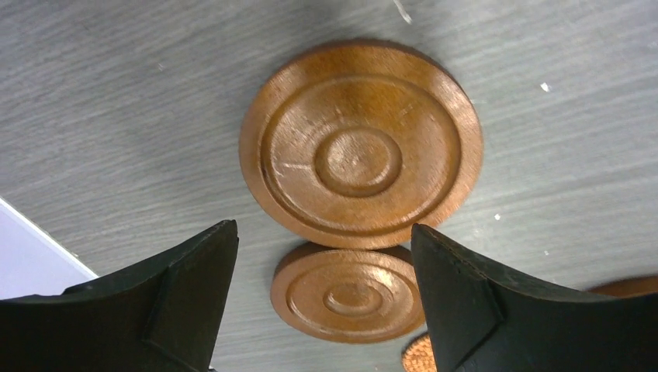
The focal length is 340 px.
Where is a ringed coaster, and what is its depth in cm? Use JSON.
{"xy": [361, 142], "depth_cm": 15.2}
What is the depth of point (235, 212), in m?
0.192
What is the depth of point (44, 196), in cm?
19.4
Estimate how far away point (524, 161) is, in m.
0.158
